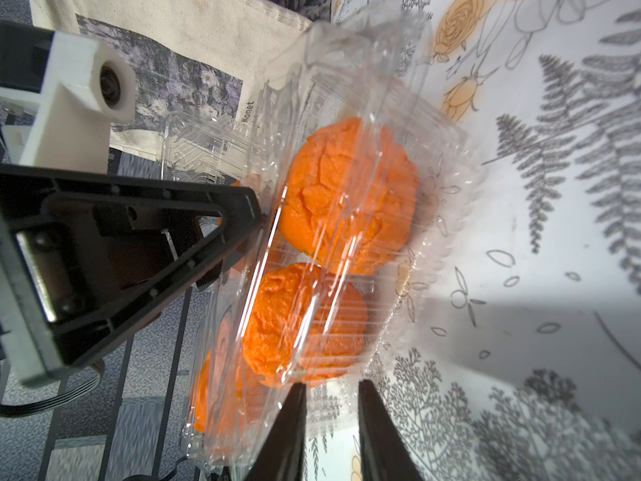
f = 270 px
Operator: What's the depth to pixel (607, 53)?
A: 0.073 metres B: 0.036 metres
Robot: A
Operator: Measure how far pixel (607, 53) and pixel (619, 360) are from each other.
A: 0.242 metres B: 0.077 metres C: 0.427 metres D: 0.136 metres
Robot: B
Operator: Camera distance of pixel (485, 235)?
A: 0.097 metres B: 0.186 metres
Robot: A
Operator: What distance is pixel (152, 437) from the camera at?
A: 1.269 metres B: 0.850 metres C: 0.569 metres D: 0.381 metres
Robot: C
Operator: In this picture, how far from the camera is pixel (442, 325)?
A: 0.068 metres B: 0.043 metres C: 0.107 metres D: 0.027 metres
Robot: C
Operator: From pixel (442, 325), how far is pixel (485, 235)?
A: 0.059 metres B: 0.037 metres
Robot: B
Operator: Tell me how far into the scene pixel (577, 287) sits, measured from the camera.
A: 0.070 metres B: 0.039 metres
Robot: A
